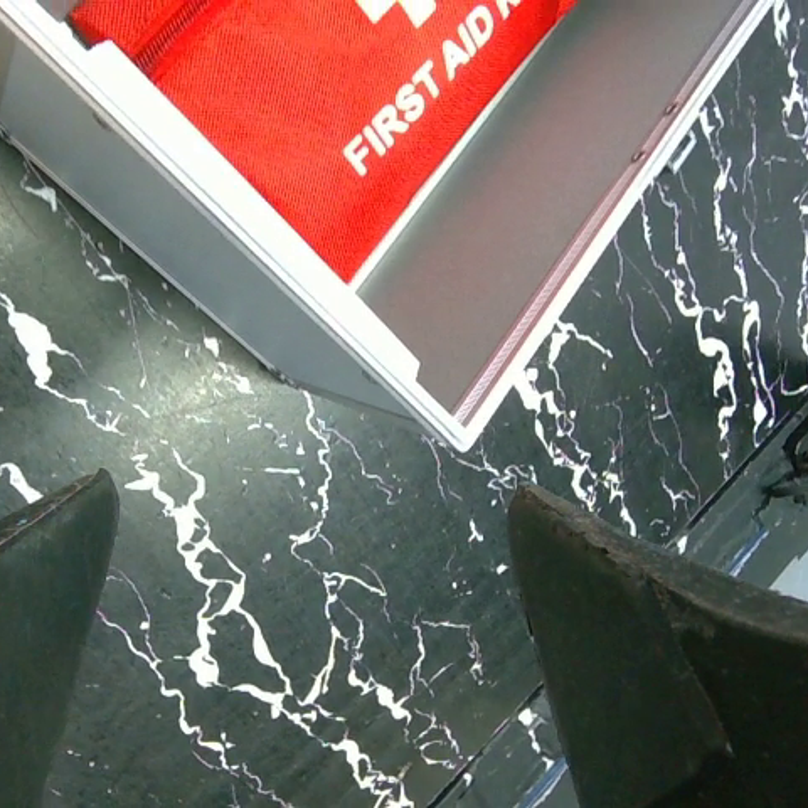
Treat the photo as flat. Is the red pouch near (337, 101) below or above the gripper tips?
above
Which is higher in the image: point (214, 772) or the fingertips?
the fingertips
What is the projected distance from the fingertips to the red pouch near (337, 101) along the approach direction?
16 centimeters
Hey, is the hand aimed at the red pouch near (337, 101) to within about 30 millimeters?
yes
